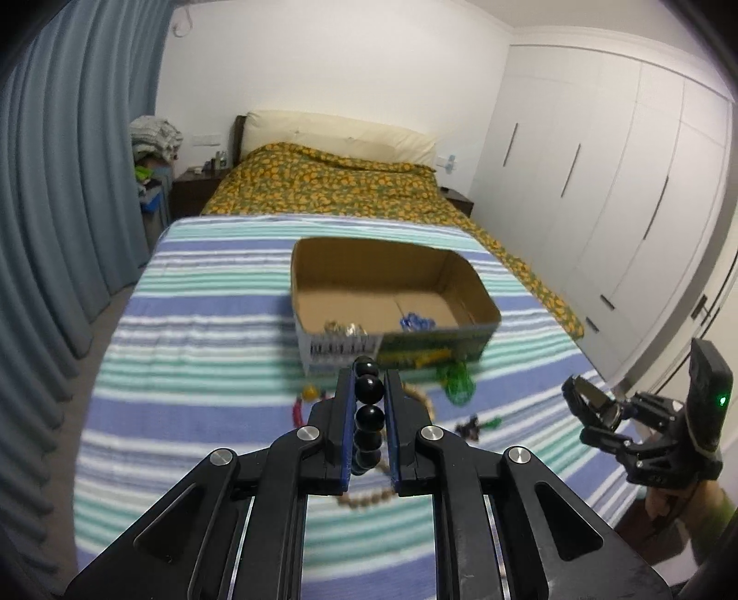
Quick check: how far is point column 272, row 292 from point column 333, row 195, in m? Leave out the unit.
1.529
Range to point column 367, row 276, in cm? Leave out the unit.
51.3
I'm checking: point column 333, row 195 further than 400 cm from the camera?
no
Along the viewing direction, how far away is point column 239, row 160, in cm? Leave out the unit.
197.0
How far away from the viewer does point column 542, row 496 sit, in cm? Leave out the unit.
4.8
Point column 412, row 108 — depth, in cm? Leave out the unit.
211.4
